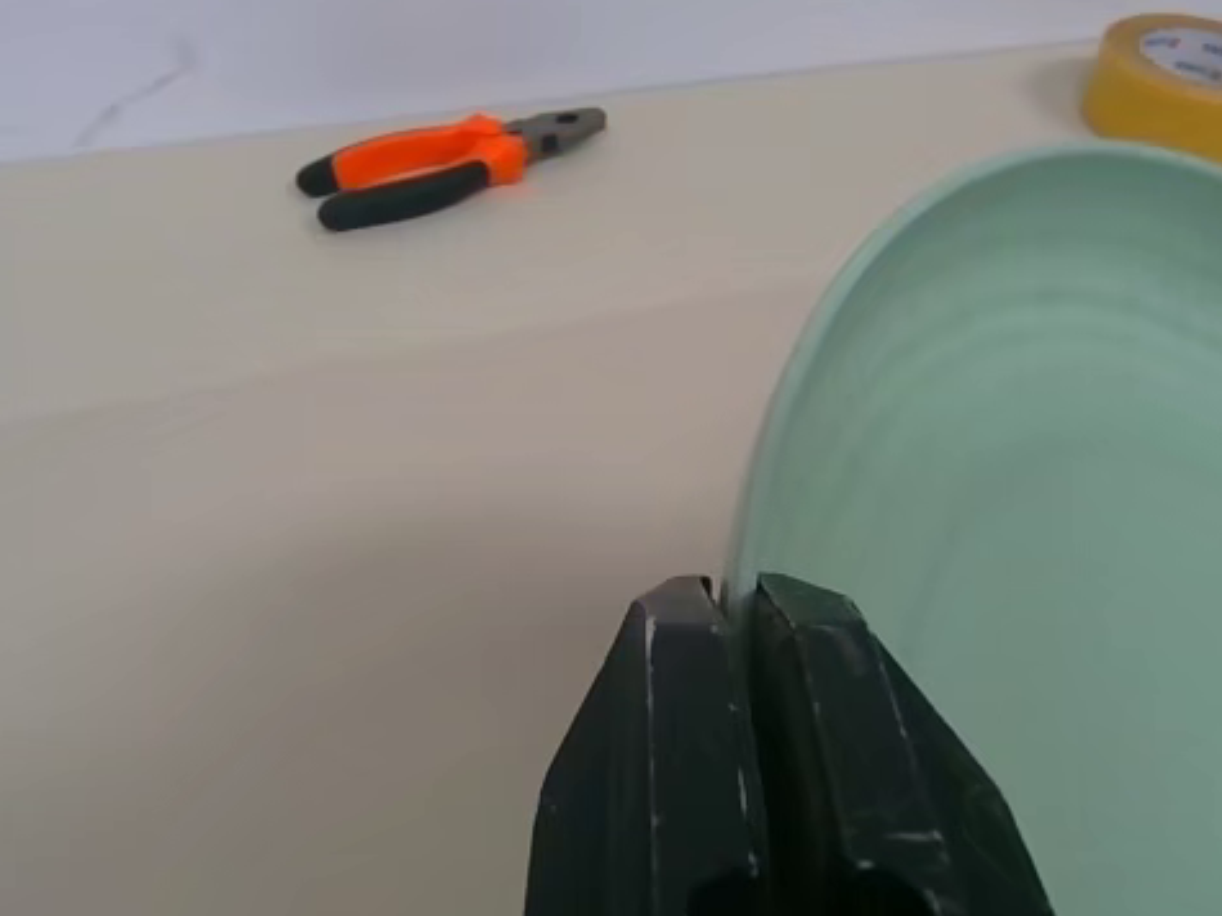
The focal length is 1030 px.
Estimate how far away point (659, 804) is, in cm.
6.5
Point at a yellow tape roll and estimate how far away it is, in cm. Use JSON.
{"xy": [1215, 91], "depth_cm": 47.0}
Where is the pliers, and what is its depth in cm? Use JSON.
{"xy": [397, 176], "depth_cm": 43.4}
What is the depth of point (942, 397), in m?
0.145
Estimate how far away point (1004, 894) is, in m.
0.063
